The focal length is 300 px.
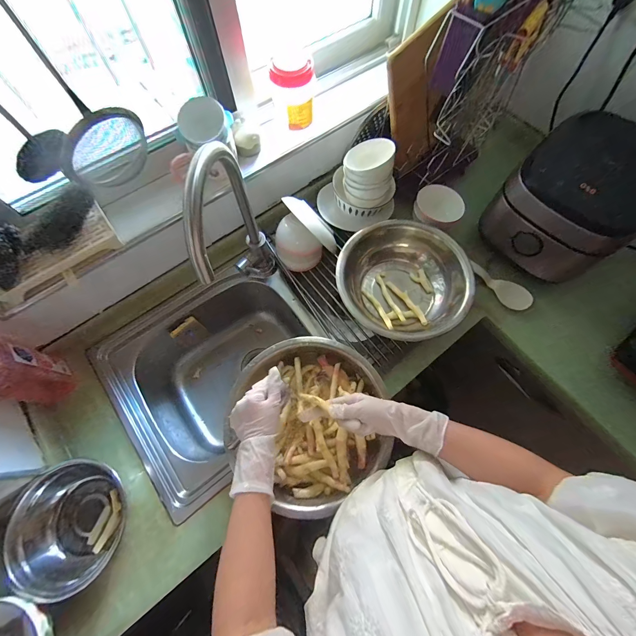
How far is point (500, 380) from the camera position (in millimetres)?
750

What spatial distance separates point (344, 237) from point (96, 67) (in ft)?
2.797

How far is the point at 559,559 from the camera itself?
21.5 cm

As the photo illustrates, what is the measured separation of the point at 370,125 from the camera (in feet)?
2.235

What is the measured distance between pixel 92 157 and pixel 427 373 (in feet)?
2.897

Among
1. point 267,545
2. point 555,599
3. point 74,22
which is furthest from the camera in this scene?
point 74,22

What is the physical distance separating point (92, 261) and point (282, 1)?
83.3cm

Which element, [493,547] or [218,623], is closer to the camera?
[493,547]

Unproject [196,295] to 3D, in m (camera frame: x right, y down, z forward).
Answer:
(-0.308, -0.057, 0.748)

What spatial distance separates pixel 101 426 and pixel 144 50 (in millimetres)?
1046

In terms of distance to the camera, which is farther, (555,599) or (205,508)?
(205,508)

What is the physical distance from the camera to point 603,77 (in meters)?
0.664

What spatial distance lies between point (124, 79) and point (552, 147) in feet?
4.038

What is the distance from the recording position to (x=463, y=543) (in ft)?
0.859

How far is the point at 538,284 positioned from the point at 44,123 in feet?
4.471

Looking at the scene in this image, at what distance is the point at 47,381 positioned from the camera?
1.837 feet

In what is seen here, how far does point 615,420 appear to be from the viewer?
64.4cm

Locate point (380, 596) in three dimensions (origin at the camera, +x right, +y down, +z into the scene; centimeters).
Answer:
(5.2, 23.1, 24.4)

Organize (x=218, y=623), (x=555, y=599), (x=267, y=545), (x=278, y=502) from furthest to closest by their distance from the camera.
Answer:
(x=278, y=502) → (x=267, y=545) → (x=218, y=623) → (x=555, y=599)

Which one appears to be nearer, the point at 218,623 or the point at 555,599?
the point at 555,599

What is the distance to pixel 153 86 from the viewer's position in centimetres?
88.0

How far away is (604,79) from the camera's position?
2.173 ft

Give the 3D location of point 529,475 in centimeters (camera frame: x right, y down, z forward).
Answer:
(26.8, 19.9, 37.3)
